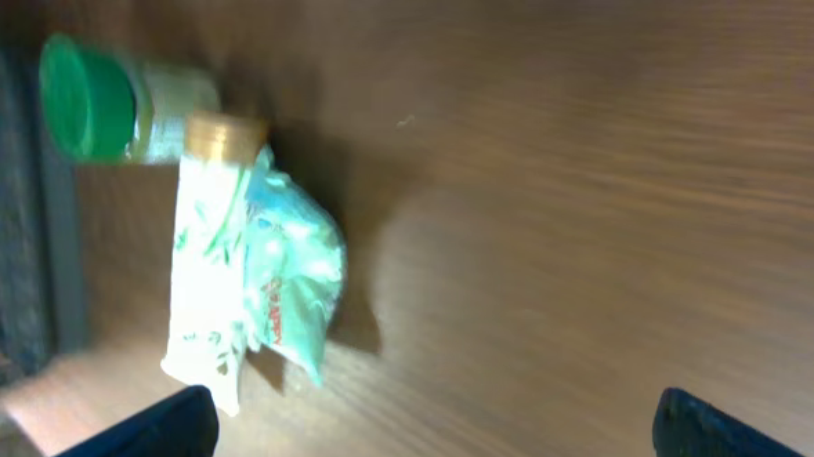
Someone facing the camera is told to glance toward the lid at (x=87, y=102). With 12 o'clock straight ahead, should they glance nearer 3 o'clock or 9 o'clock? 3 o'clock
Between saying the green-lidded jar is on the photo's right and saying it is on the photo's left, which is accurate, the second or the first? the second
